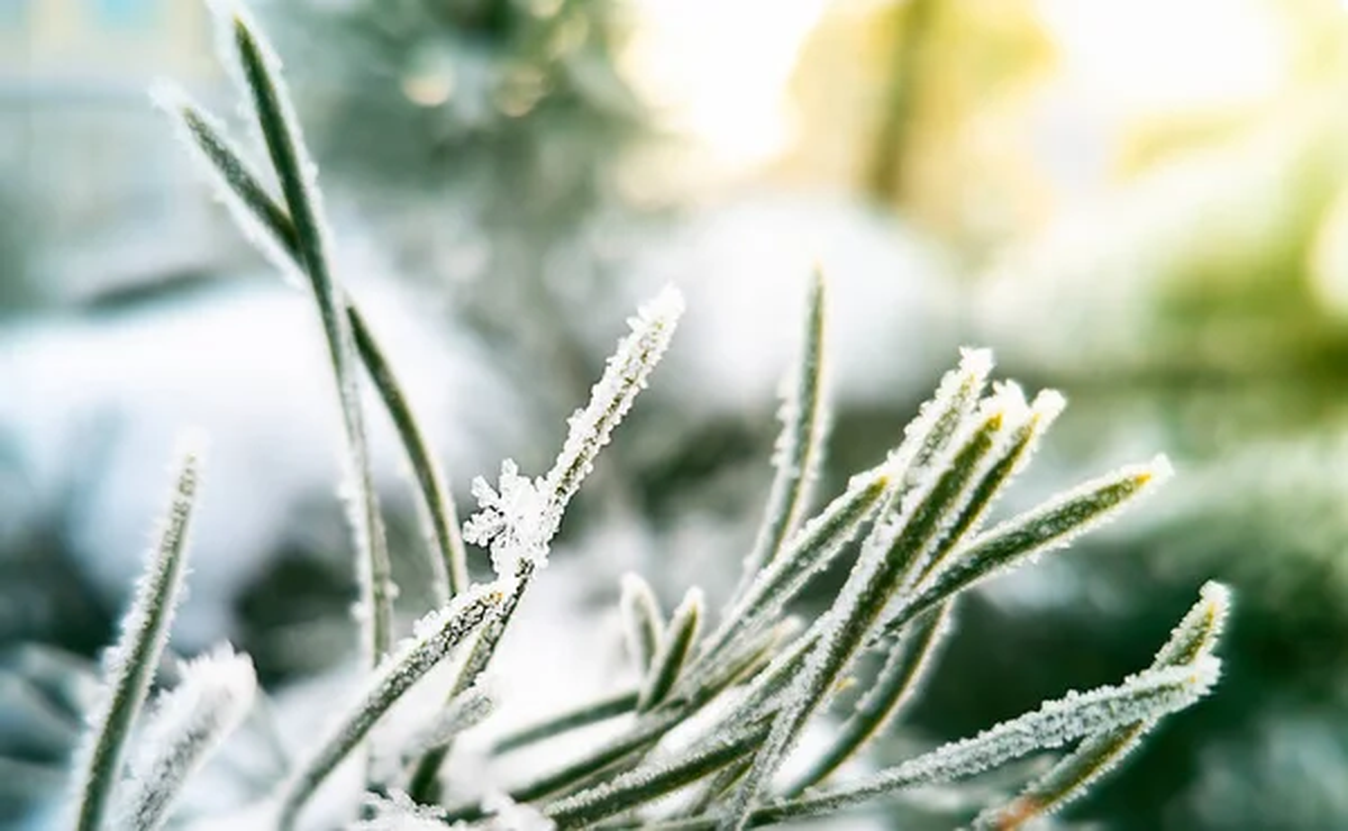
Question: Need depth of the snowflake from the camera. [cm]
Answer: Maybe 8.2cm.

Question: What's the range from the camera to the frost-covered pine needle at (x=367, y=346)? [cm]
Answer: Close to 10.1cm.

